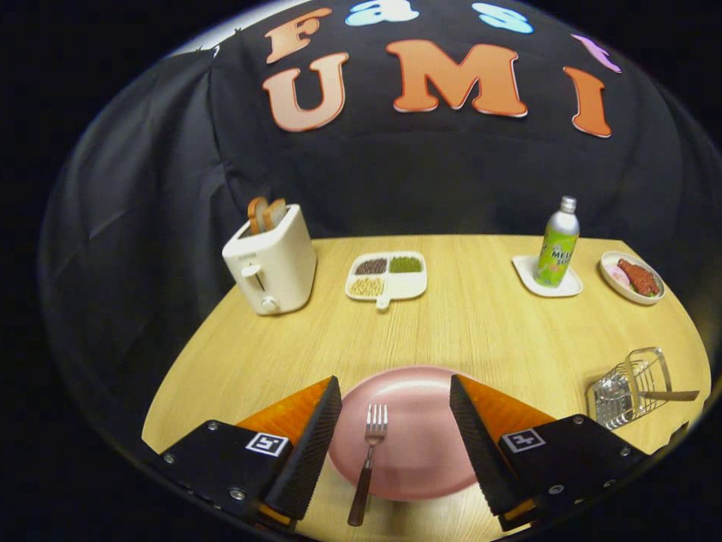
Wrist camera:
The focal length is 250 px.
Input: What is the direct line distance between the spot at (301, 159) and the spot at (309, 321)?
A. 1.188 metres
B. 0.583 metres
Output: B
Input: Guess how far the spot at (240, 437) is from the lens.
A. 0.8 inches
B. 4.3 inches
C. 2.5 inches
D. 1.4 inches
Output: C
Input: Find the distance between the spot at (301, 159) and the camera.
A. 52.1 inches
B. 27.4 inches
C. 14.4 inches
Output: B
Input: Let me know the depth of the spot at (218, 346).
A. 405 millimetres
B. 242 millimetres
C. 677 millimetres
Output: A
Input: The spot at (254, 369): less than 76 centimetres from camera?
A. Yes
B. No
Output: A
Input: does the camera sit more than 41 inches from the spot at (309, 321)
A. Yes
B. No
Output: B
